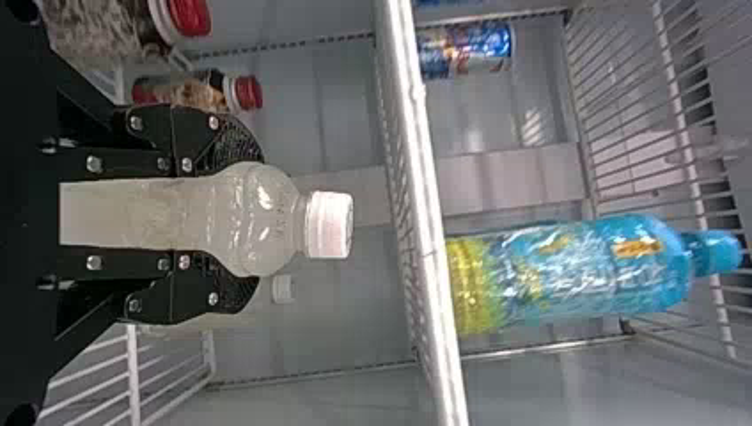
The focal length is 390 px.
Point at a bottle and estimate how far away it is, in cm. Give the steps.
Position in the image: (612, 265)
Edge pixels: (590, 223), (601, 315)
Size in the image = √((601 - 590)² + (315 - 223)²) = 93 px
True size ≈ 5.9 cm
Distance = focal length × true size / size in the image = 390 × 5.9 / 93 = 24.7 cm
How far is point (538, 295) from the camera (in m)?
0.24
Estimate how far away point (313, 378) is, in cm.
49.2
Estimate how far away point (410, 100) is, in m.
0.21
